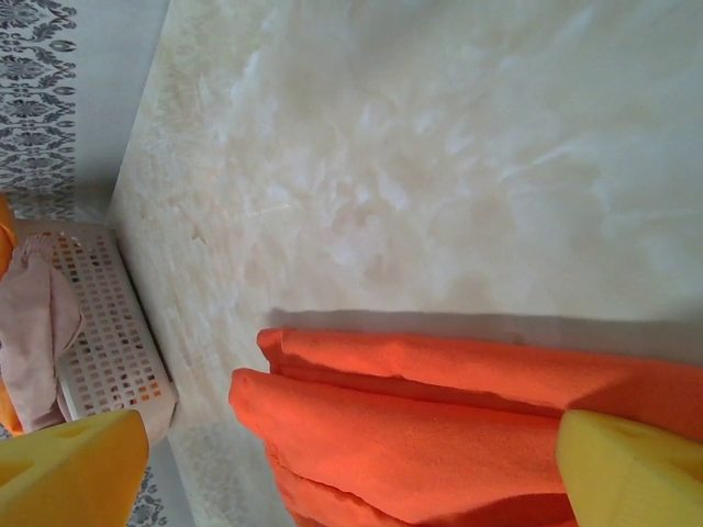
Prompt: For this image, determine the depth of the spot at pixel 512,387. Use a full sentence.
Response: The spot at pixel 512,387 is at a depth of 102 mm.

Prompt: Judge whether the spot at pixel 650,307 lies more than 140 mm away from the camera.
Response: no

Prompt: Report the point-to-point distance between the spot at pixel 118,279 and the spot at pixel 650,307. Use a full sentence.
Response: distance from the spot at pixel 118,279 to the spot at pixel 650,307 is roughly 597 mm

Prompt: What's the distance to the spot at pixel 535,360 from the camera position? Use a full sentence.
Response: Looking through the camera, the spot at pixel 535,360 is about 98 mm away.

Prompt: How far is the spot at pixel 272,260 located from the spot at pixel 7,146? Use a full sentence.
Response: The Euclidean distance from the spot at pixel 272,260 to the spot at pixel 7,146 measures 353 mm.

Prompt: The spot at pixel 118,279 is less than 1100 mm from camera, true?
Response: yes

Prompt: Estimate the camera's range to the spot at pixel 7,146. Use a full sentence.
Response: From the viewpoint of this photo, the spot at pixel 7,146 is 393 mm away.

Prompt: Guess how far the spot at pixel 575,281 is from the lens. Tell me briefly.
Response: The spot at pixel 575,281 sits 91 mm from the camera.

